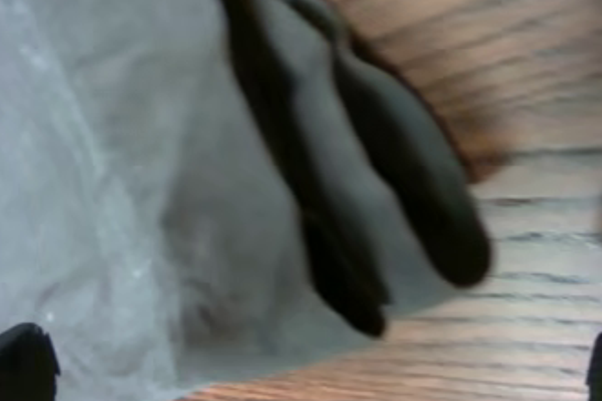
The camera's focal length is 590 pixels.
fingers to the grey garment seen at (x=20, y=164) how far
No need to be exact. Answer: 11 centimeters
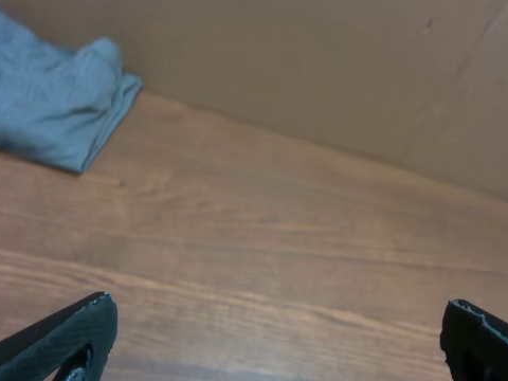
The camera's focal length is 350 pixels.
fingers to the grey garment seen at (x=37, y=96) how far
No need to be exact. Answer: 41 centimeters
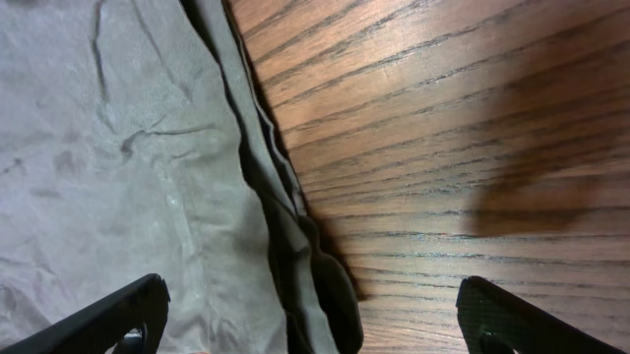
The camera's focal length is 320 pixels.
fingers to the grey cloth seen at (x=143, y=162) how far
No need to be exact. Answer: 11 centimeters
